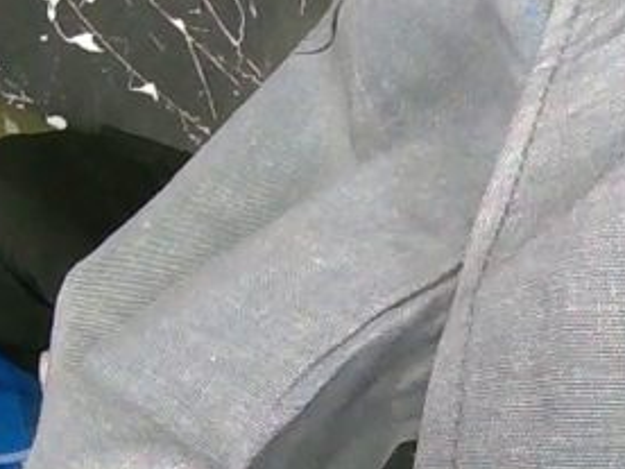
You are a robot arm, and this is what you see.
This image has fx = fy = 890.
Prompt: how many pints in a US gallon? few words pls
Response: 8 US pints

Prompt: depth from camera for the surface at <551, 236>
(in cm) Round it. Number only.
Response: 11

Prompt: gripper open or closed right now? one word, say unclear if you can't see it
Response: Unclear

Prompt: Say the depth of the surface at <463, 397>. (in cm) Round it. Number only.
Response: 11

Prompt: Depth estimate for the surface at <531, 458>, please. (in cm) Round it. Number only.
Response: 10

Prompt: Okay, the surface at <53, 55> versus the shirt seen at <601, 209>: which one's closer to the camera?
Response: shirt seen at <601, 209>

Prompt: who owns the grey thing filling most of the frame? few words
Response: Can't tell from a photo

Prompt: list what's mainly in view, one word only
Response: Fabric

